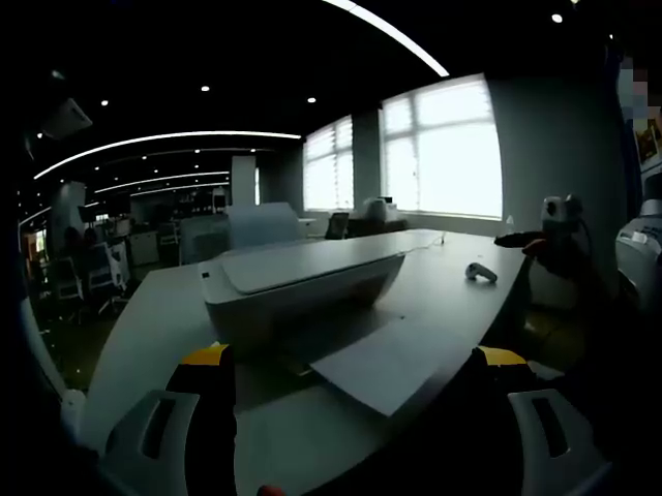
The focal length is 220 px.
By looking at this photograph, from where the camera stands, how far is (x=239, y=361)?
0.921 feet
